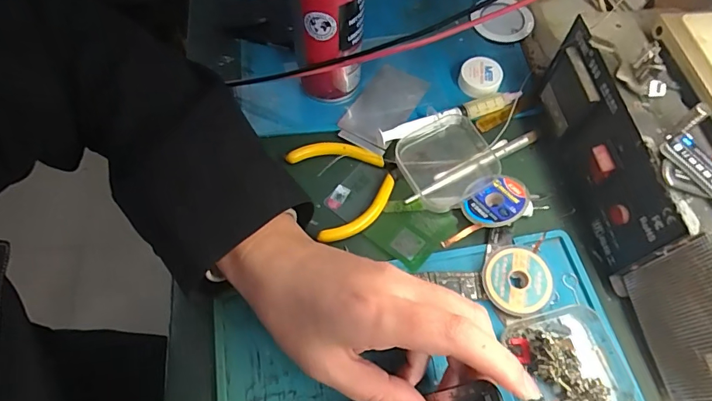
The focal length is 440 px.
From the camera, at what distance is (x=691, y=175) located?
235 millimetres

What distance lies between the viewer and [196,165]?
26.3 centimetres

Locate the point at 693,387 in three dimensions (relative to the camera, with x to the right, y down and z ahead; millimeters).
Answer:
(189, 105, 247)

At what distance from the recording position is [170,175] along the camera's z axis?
25.8cm

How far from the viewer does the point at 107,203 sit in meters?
1.080

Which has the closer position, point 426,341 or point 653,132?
point 426,341

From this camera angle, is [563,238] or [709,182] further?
[563,238]

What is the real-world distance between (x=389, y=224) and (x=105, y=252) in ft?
3.442

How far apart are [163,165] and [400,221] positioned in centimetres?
16.0

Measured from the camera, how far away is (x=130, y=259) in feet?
3.749

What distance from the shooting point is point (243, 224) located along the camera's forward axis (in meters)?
0.243

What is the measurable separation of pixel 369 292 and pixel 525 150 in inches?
8.02

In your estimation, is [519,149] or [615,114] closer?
[615,114]

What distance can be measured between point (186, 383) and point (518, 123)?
0.311 meters

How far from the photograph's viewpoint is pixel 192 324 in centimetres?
28.0

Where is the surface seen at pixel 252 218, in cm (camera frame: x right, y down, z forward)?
(-5.7, 1.0, 24.4)

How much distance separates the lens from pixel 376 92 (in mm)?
367

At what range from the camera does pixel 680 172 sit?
0.237m

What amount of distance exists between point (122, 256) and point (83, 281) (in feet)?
0.378

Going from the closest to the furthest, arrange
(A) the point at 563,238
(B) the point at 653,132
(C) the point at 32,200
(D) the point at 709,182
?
(D) the point at 709,182 < (B) the point at 653,132 < (A) the point at 563,238 < (C) the point at 32,200

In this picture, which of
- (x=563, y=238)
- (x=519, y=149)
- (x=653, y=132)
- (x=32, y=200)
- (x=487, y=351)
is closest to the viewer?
(x=487, y=351)

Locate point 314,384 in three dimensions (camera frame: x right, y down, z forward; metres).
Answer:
(-0.024, 0.109, 0.262)

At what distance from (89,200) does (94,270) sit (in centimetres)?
19.2
